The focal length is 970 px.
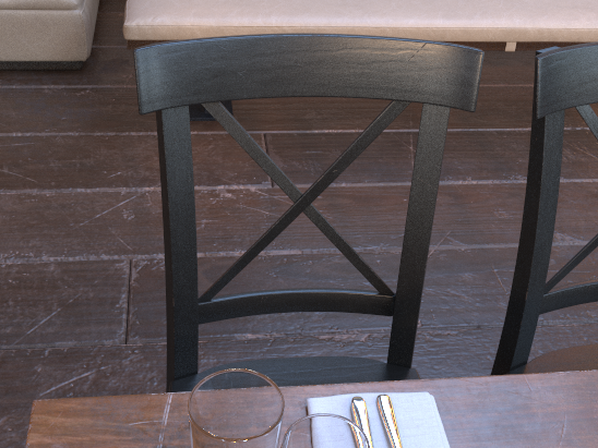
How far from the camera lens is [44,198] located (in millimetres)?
2751

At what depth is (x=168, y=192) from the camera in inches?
54.2

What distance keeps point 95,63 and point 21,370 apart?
1541 mm

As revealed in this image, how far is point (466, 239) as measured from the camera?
2.70m

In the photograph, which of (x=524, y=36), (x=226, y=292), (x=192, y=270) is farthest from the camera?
(x=524, y=36)

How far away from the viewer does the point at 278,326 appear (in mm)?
2364

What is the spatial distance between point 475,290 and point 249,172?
799 mm

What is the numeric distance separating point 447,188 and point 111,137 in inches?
41.7

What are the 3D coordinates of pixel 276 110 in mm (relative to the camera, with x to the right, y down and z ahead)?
(-76, -383, 3245)

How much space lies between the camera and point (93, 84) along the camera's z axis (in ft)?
10.9

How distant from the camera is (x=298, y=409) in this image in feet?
3.78

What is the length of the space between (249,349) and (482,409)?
1180 mm

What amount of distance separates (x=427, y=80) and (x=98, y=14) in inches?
107

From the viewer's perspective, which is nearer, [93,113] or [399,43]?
[399,43]

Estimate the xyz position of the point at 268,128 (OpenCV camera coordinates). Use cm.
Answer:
(-10, -31, 314)

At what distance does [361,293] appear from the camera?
1.55 m

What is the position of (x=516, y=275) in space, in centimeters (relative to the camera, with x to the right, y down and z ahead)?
(35, 8, 153)

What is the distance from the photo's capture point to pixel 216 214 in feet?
8.96

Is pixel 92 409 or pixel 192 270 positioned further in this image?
pixel 192 270

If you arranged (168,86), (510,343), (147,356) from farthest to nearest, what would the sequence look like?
(147,356), (510,343), (168,86)

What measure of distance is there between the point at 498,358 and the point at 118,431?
29.5 inches

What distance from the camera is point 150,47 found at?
1.26m

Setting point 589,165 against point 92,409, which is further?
point 589,165
